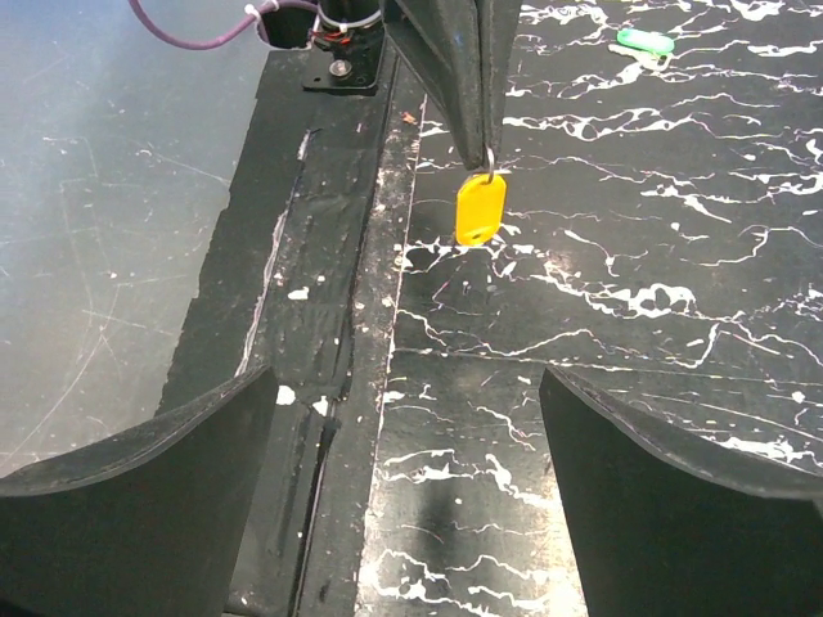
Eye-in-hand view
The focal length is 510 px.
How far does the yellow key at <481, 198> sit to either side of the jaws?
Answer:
1.2in right.
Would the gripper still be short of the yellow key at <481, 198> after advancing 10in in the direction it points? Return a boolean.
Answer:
False
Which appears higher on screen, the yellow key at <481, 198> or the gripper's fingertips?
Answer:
The yellow key at <481, 198>.
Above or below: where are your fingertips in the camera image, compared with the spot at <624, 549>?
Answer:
Above.
